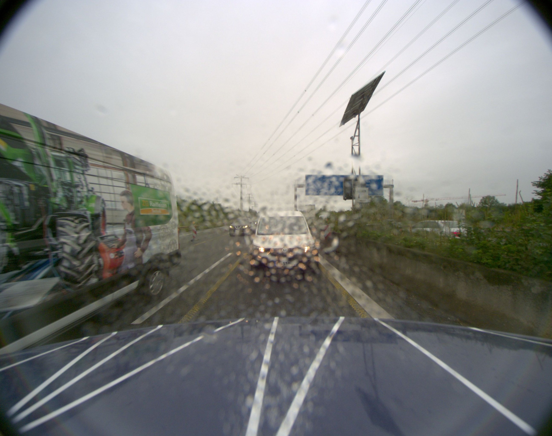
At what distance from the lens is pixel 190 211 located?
44.7 m

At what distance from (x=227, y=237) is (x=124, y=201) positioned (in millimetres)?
14294

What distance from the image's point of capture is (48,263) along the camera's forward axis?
77.3 inches

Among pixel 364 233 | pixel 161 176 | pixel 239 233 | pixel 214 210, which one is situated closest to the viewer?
pixel 161 176

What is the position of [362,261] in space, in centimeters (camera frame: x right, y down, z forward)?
(265, 129, 602)

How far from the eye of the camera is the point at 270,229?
6846mm

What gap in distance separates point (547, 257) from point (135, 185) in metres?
5.75

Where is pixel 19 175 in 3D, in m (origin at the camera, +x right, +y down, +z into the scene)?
(-2.42, -0.42, 1.82)

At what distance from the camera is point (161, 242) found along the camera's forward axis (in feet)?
12.9

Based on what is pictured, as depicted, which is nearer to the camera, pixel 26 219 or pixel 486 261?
pixel 26 219

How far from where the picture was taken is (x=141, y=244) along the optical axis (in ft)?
10.9

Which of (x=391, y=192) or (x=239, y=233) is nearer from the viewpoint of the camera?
(x=239, y=233)

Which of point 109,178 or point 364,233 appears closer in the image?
point 109,178

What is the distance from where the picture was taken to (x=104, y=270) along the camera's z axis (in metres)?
2.61

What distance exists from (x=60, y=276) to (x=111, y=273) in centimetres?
66

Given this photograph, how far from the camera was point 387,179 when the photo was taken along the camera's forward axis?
39929 mm

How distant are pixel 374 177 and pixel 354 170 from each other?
34873mm

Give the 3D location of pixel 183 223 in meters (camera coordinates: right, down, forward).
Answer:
(-15.56, 0.62, 32.27)

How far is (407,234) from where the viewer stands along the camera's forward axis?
20.2ft

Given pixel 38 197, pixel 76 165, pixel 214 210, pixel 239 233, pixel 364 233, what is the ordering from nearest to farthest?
pixel 38 197 < pixel 76 165 < pixel 364 233 < pixel 239 233 < pixel 214 210

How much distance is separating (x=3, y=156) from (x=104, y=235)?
3.92 feet

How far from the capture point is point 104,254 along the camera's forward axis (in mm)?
2613

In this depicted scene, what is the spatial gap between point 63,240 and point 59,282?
447mm
